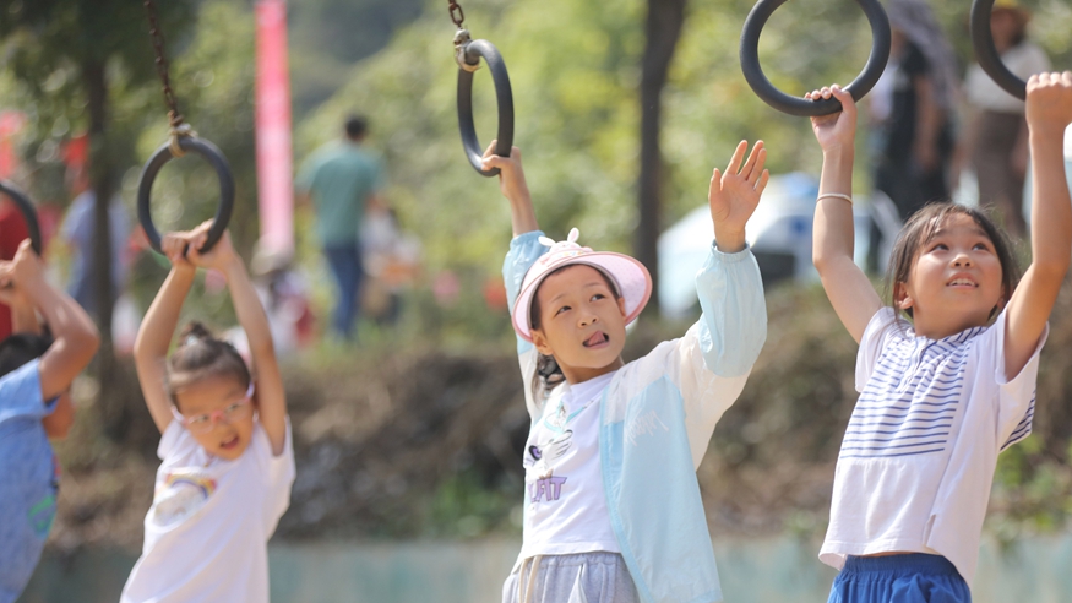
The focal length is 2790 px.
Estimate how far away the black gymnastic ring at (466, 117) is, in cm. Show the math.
Edge pixels: (486, 39), (485, 176)
True span ~ 35.0 cm
Span in the image = sqrt((486 - 485)**2 + (176 - 39)**2) = 137 px
Distance = focal length * true span / span in the image = 2790 * 35.0 / 137 = 712.8 cm
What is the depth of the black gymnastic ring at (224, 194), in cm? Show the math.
Edge pixels: (200, 138), (200, 253)
True span ~ 33.9 cm
Span in the image = 253 - 138 = 115 px
Distance = focal length * true span / span in the image = 2790 * 33.9 / 115 = 822.4 cm
